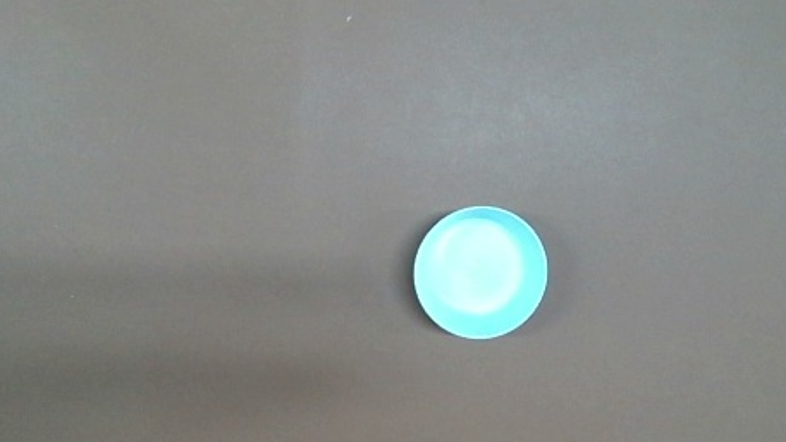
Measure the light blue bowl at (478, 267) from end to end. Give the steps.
Actual size ≈ 12.1 cm
Edges: (415, 272), (546, 272)
Size in the image = 546 - 415 = 131 px
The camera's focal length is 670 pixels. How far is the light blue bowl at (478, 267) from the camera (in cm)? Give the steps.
Distance from the camera = focal length * actual size / size in the image = 670 * 12.1 / 131 = 61.9 cm
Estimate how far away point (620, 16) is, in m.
0.597
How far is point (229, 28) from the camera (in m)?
0.599
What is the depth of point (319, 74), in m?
0.607
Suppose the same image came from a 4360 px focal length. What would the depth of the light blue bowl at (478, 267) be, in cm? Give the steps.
Distance from the camera = focal length * actual size / size in the image = 4360 * 12.1 / 131 = 402.7 cm
